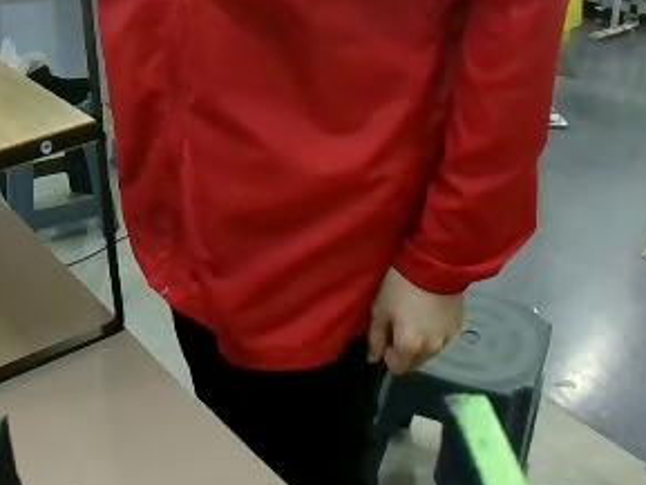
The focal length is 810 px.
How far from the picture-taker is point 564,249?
7.695 ft

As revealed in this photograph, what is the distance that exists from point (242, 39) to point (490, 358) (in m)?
0.83

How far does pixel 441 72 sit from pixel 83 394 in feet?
1.11

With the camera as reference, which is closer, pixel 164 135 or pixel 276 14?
pixel 276 14

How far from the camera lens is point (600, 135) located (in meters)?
3.08

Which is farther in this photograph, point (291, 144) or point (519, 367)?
point (519, 367)

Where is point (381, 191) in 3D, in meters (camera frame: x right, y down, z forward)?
(0.044, -0.038, 0.602)

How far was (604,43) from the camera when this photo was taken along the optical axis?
13.729ft

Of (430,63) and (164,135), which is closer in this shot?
(430,63)

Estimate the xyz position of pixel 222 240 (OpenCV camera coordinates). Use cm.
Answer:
(-8.0, -0.2, 64.4)

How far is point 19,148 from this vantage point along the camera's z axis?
1.458 ft

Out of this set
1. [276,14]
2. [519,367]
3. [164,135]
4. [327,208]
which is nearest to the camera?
[276,14]

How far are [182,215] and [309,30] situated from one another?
8.55 inches

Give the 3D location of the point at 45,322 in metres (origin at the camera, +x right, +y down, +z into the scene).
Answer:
(-0.201, 0.061, 0.564)

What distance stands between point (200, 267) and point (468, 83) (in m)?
0.28

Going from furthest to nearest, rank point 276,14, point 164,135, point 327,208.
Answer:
1. point 164,135
2. point 327,208
3. point 276,14

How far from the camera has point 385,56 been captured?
561mm

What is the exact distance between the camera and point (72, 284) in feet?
2.00

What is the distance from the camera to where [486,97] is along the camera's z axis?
1.776ft

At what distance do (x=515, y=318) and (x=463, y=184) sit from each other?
0.84 meters

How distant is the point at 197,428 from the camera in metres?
0.49

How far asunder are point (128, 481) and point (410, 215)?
300mm

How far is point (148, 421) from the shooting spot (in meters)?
0.49
